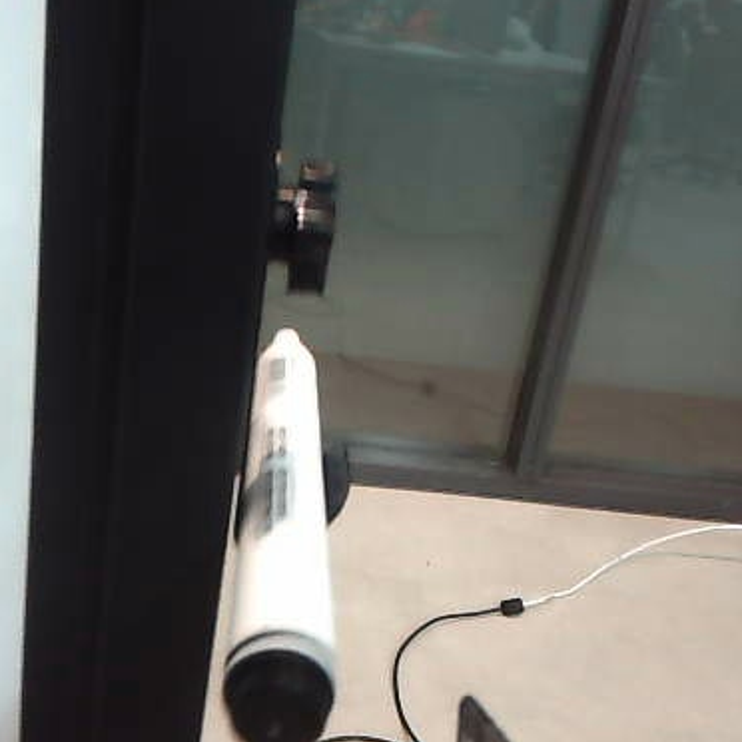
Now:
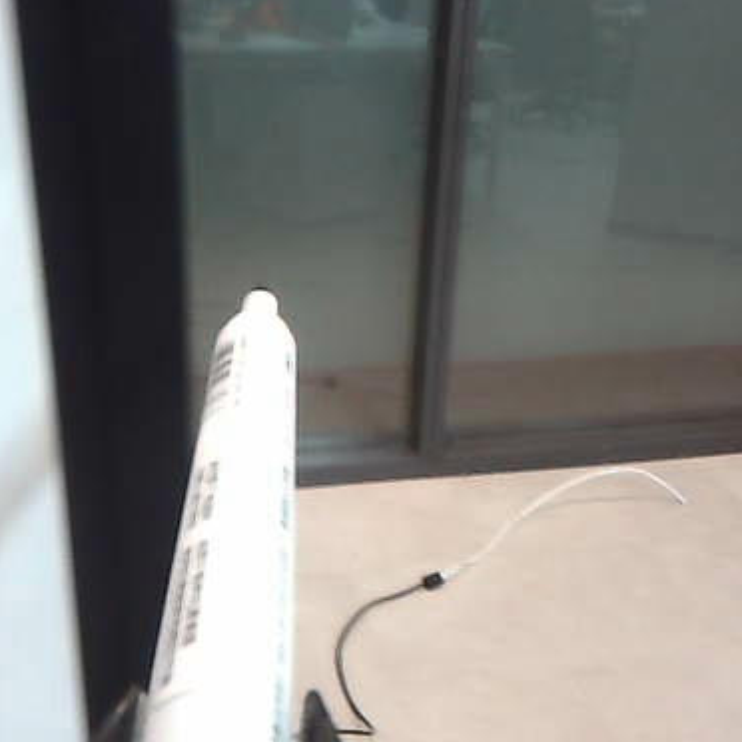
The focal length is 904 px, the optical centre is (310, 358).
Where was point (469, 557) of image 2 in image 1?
[557, 590]
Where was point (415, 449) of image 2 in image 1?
[511, 469]
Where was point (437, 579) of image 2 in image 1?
[518, 606]
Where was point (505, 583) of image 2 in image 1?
[593, 625]
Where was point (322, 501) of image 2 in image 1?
[401, 503]
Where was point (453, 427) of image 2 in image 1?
[556, 453]
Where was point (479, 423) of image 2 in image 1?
[587, 451]
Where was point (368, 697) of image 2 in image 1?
[421, 714]
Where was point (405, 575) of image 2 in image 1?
[483, 596]
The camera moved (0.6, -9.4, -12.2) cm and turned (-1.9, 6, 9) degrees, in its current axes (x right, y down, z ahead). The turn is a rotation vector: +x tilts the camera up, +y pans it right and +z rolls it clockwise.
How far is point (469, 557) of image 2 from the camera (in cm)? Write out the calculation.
Match in image 1: (557, 590)
Lens distortion: small
Without the rotation = (557, 590) rotated by (1.9, -6, -9) degrees = (486, 520)
Disparity in y = 520 − 557 = -37 px
Pixels from centre = 520 − 358 = 162 px
Depth = (focal length × move down − pixels from centre × move ahead) / disparity = (904 × (-9.4) − 162 × (-12.2)) / (-37) = (-8497.6 − (-1976.4)) / (-37) = -6521.2 / (-37) = 176.2 cm
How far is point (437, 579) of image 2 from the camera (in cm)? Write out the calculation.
Match in image 1: (518, 606)
Lens distortion: small
Without the rotation = (518, 606) rotated by (1.9, -6, -9) degrees = (452, 542)
Disparity in y = 542 − 579 = -37 px
Pixels from centre = 542 − 358 = 184 px
Depth = (focal length × move down − pixels from centre × move ahead) / disparity = (904 × (-9.4) − 184 × (-12.2)) / (-37) = (-8497.6 − (-2244.8)) / (-37) = -6252.8 / (-37) = 169.0 cm
